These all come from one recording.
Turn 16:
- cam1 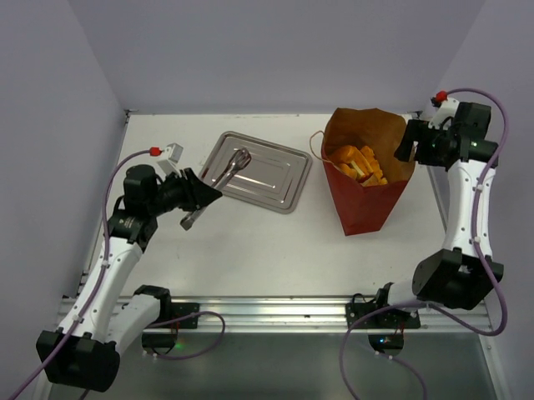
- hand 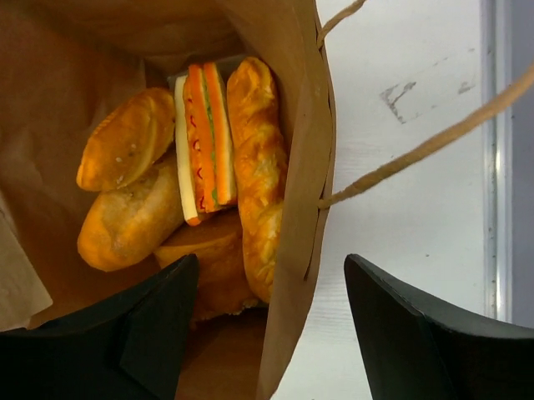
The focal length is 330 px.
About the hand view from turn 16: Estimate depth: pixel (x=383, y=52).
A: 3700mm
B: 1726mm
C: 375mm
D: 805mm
C: 375mm
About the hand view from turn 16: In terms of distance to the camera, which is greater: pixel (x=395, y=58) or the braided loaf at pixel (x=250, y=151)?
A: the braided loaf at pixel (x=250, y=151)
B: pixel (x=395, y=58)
B: pixel (x=395, y=58)
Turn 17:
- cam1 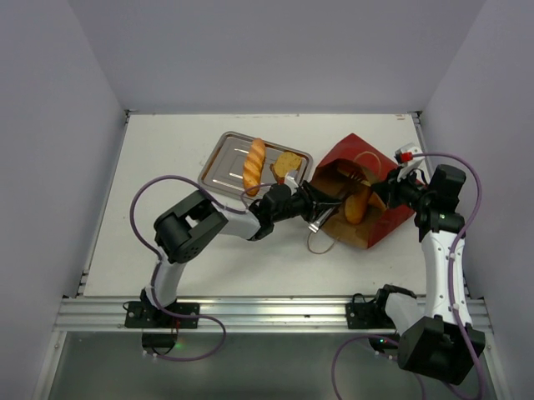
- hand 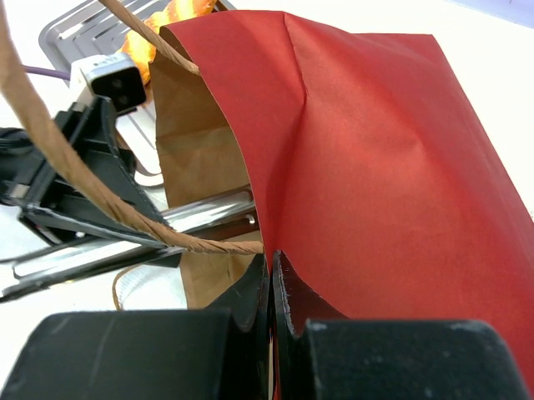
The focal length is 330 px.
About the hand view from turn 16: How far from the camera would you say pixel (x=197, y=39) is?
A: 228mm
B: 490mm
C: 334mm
C: 334mm
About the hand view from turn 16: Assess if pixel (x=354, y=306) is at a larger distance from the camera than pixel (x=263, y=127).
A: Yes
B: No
B: No
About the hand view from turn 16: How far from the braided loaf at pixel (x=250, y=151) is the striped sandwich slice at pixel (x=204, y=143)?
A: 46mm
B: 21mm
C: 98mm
A: 46mm
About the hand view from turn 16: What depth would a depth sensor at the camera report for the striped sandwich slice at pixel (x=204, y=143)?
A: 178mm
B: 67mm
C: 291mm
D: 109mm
C: 291mm
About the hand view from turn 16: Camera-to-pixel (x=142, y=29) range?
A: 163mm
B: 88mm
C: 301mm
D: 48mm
C: 301mm
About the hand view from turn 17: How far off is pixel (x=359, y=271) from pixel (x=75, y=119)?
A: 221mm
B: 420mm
A: 221mm
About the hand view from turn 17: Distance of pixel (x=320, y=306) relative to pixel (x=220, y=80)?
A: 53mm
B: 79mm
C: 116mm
C: 116mm
